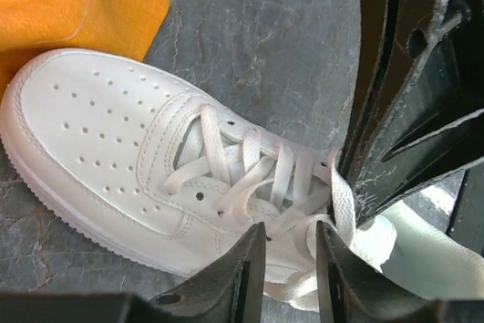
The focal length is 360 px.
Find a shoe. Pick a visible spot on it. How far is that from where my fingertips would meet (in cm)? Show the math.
Where the fingertips would meet: pixel (290, 231), depth ≈ 14.9 cm
Shoe: pixel (148, 166), depth ≈ 16.6 cm
Forward = object depth - fingertip depth = 16.6 - 14.9 = 1.7 cm
Right of the fingertips ≈ -6.7 cm
Down from the fingertips ≈ -2.8 cm
Straight-line distance = √(forward² + right² + down²) = √(1.7² + (-6.7)² + (-2.8)²) = 7.5 cm
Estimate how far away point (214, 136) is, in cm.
16.8
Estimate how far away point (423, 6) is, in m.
0.115
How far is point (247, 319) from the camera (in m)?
0.092
